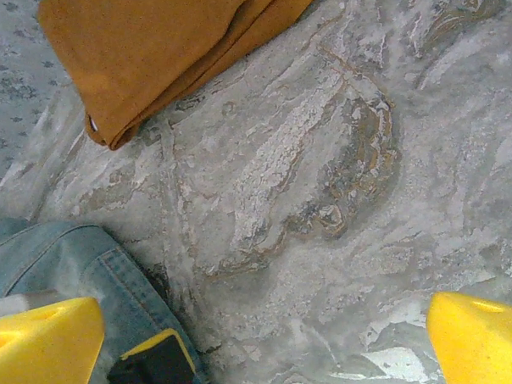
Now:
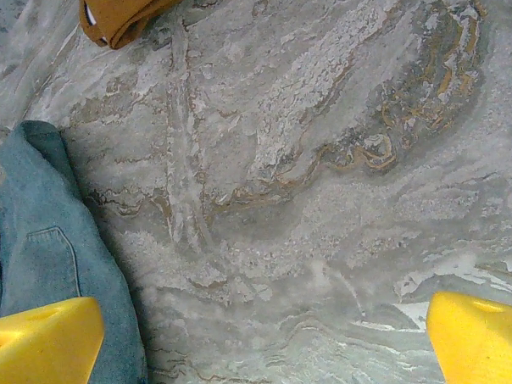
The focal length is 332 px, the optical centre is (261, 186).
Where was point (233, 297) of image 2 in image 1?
[228, 361]
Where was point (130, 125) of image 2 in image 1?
[131, 209]
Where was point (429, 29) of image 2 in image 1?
[355, 119]
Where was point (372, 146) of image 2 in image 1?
[326, 215]
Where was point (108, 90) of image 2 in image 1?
[111, 181]
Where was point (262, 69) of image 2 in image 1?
[234, 157]
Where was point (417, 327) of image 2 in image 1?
[384, 374]
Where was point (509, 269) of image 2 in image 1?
hidden
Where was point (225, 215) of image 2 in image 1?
[215, 284]
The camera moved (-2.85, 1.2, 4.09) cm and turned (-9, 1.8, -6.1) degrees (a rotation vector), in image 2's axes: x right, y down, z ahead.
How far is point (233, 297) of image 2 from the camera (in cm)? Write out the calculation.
In image 1: (228, 361)
Lens distortion: small
Without the rotation = (228, 361) rotated by (9, -1.8, 6.1) degrees = (205, 295)
Disparity in x = 205 - 233 = -28 px
Pixels from centre = 205 - 261 = -56 px
Depth = (focal length × move right - pixels from centre × move ahead) / disparity = (332 × (-2.85) - (-56) × 4.09) / (-28) = (-946.2 - (-229.04)) / (-28) = -717.16 / (-28) = 25.6 cm
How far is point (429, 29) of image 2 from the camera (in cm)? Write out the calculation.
In image 1: (355, 119)
Lens distortion: small
Without the rotation = (355, 119) rotated by (9, -1.8, 6.1) degrees = (357, 74)
Disparity in x = 357 - 429 = -72 px
Pixels from centre = 357 - 261 = 96 px
Depth = (focal length × move right - pixels from centre × move ahead) / disparity = (332 × (-2.85) - 96 × 4.09) / (-72) = (-946.2 - 392.64) / (-72) = -1338.84 / (-72) = 18.6 cm
